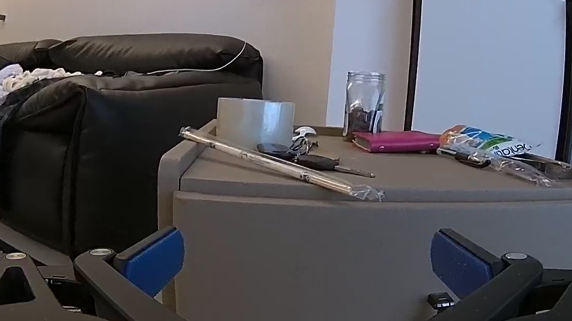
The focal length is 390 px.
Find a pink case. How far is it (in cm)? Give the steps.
Pixel: (412, 140)
Endpoints: (353, 142), (439, 141)
Apparent size = √((439 − 353)² + (142 − 141)²) = 86 px
Physical size ≈ 11.8 cm
Distance from the camera = focal length × physical size ÷ apparent size = 390 × 11.8 ÷ 86 = 53.5 cm
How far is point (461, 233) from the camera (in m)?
0.291
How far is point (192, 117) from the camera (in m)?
1.079
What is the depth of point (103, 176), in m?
0.800
